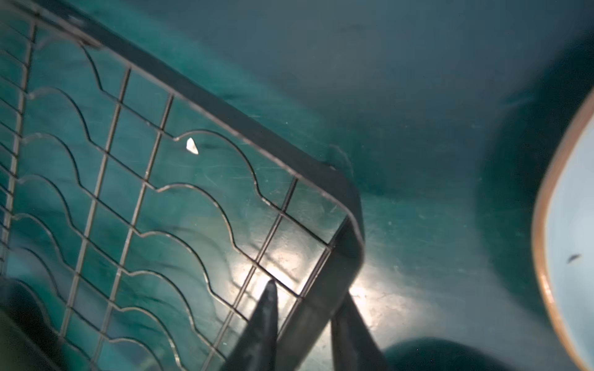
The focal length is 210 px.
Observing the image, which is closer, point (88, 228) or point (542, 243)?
point (542, 243)

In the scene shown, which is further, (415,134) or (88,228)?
(88,228)

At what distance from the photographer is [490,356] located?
0.396ft

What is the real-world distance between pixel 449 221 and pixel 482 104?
0.196 feet

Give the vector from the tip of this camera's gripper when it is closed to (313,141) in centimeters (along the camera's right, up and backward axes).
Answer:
(1.0, 6.7, -3.5)

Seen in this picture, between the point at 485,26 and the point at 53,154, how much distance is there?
310mm

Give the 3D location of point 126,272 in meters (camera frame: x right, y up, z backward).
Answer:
(-0.144, -0.080, -0.173)

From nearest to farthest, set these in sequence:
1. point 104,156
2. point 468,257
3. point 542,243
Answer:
point 542,243
point 468,257
point 104,156

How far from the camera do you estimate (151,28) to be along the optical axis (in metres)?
0.14

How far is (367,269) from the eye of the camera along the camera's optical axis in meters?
0.13

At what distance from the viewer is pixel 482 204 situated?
111 millimetres

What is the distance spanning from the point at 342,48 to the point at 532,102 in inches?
3.78

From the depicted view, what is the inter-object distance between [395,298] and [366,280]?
0.02 metres

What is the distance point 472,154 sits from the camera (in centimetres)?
10.9

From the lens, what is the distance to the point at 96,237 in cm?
17.6

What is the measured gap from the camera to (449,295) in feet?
0.40

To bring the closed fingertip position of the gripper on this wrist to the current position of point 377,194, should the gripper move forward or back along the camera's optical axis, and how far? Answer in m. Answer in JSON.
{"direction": "forward", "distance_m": 0.030}

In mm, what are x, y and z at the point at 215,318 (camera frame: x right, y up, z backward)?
(-65, -109, -163)

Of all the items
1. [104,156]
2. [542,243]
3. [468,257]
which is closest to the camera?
[542,243]

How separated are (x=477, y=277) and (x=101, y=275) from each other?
0.930 ft

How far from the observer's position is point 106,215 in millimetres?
170

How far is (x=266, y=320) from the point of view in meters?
0.07

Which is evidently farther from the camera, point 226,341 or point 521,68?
point 226,341

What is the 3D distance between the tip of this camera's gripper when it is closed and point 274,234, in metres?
0.05

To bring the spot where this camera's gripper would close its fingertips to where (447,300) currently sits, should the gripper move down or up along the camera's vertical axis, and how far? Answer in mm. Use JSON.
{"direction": "down", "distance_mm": 22}

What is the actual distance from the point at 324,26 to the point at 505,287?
0.17 m

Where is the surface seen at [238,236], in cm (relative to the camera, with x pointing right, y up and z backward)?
(-4.2, -4.4, -14.7)
